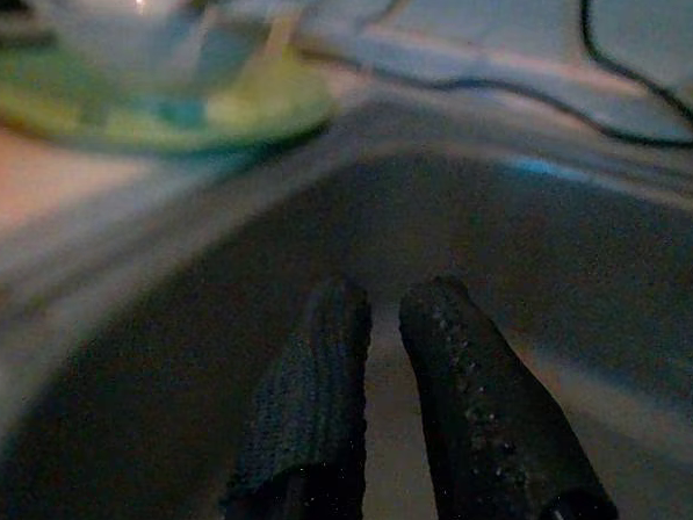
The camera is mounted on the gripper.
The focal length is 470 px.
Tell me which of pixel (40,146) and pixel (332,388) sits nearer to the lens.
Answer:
Pixel (332,388).
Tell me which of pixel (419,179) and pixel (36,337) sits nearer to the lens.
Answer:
Pixel (36,337).
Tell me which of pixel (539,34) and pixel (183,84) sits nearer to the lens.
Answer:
Pixel (183,84).
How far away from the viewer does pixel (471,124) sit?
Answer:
33.1 centimetres.
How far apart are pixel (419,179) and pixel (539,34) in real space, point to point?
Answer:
15.3 centimetres.
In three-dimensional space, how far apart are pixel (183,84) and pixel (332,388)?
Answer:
24.7 centimetres.
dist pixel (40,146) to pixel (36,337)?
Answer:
15.5 centimetres.
